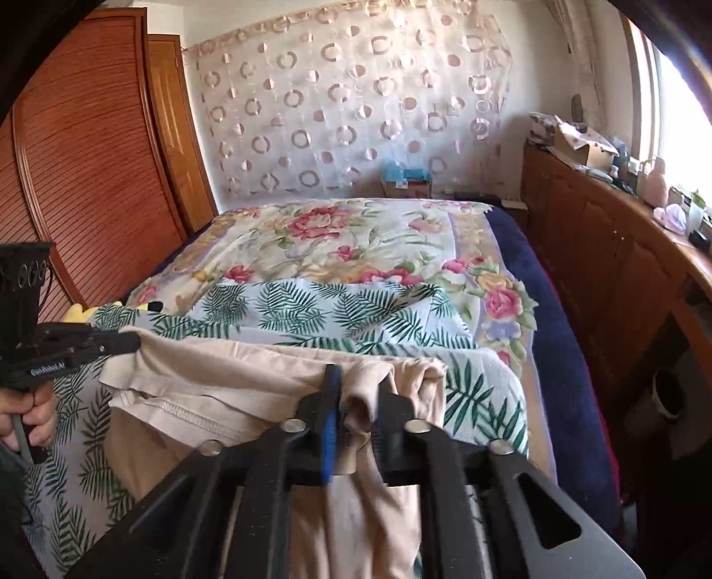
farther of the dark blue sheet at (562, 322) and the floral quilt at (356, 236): the floral quilt
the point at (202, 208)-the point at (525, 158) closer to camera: the point at (525, 158)
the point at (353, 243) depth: 96 cm
